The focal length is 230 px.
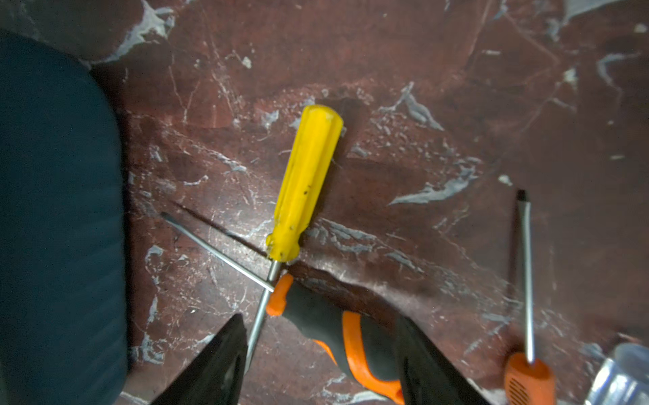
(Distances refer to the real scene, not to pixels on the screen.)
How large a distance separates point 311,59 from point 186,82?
0.211ft

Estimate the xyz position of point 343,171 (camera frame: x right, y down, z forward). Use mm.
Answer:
(12, -12, 108)

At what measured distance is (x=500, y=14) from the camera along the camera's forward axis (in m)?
0.085

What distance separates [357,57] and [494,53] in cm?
5.2

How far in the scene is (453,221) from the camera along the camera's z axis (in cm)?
10.4

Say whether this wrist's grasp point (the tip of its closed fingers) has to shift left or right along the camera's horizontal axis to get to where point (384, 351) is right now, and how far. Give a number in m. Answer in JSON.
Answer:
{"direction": "right", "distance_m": 0.029}

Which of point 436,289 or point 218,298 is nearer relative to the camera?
point 436,289

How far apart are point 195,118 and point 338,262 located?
101 mm

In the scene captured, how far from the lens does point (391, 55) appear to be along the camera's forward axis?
0.095 metres

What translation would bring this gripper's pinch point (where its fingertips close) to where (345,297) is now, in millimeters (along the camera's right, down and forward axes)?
(14, -2, 27)

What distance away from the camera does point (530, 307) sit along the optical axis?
0.326ft

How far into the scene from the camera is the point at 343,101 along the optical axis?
0.102 meters

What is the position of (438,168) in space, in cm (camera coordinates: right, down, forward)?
(5.3, -1.3, 10.0)

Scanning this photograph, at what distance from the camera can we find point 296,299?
109 mm

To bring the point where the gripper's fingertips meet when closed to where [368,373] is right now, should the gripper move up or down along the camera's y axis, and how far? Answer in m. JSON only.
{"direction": "down", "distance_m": 0.020}

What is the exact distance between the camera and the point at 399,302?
0.117 meters

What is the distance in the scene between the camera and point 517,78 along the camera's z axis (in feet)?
0.289

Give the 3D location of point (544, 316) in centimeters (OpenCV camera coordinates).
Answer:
(10.4, 5.0, 10.5)

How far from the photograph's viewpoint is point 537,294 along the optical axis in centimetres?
10.3

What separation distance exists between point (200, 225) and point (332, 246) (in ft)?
0.248

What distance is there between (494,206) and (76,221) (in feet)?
0.616

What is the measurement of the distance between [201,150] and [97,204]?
0.056 meters

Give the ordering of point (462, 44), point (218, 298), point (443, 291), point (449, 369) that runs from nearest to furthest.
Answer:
1. point (449, 369)
2. point (462, 44)
3. point (443, 291)
4. point (218, 298)

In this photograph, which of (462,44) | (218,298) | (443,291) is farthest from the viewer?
(218,298)

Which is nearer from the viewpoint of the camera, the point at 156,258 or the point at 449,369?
the point at 449,369

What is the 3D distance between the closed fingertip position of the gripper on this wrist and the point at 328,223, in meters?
0.044

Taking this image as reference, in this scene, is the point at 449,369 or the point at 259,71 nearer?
the point at 449,369
